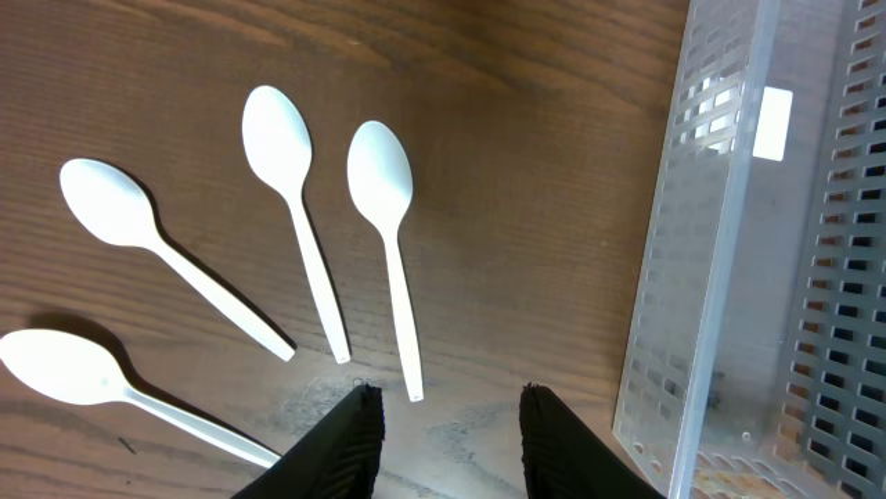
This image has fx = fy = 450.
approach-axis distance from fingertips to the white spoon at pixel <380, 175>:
19 centimetres
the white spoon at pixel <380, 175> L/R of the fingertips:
left
